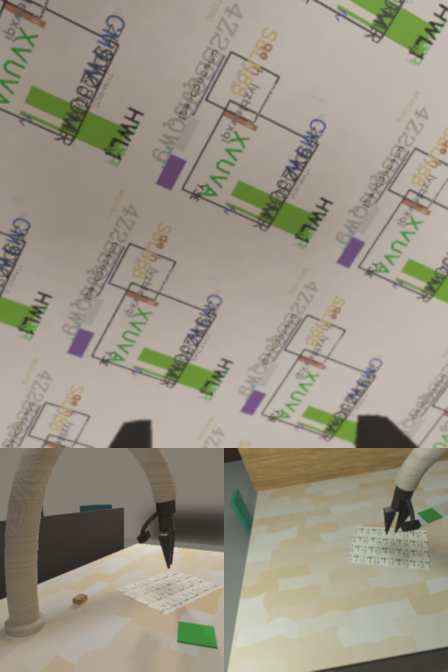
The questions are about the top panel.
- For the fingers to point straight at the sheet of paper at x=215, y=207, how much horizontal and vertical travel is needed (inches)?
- left: 0.1 inches, up: 0.6 inches
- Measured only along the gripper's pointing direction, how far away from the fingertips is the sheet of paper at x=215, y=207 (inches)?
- 2.7 inches
